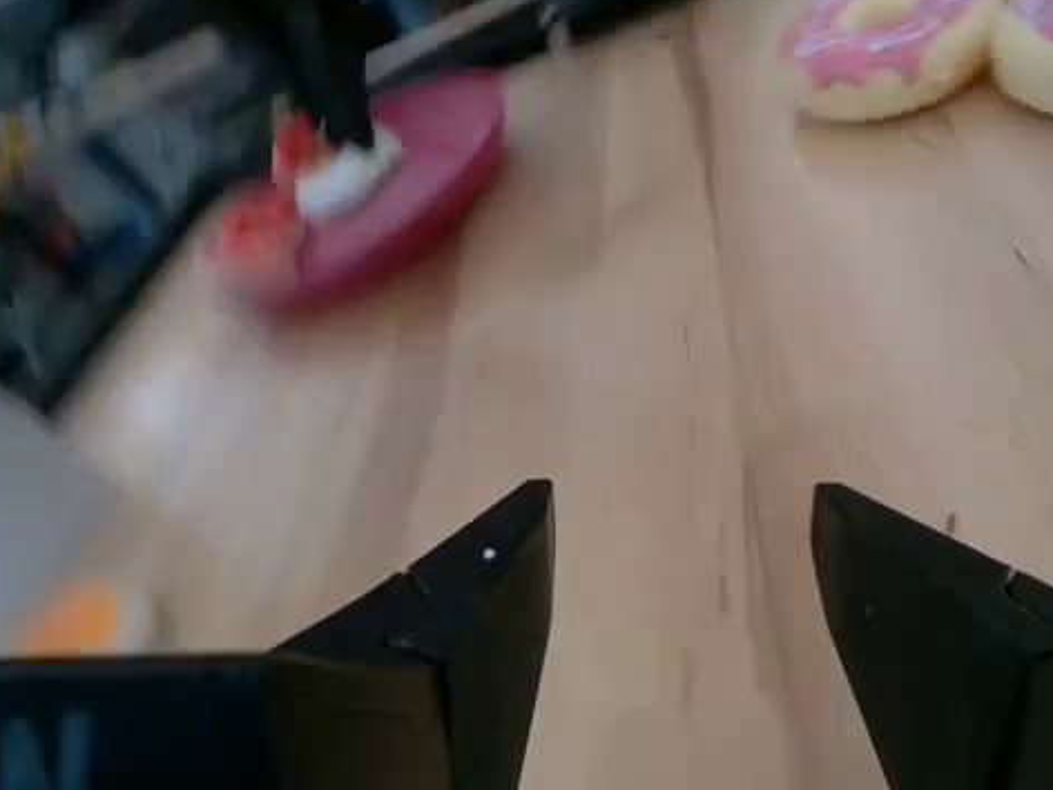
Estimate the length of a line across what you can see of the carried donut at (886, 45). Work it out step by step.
Actual span ≈ 7.5 cm
Opposite edges: (781, 53), (987, 53)
Apparent span = 987 - 781 = 206 px
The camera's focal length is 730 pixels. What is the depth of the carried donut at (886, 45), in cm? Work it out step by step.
Distance from the camera = focal length * actual span / apparent span = 730 * 7.5 / 206 = 26.6 cm
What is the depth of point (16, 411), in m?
0.304
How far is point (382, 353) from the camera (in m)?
0.310
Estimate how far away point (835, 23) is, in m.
0.285
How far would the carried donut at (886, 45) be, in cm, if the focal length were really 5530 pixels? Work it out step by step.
Distance from the camera = focal length * actual span / apparent span = 5530 * 7.5 / 206 = 201.3 cm
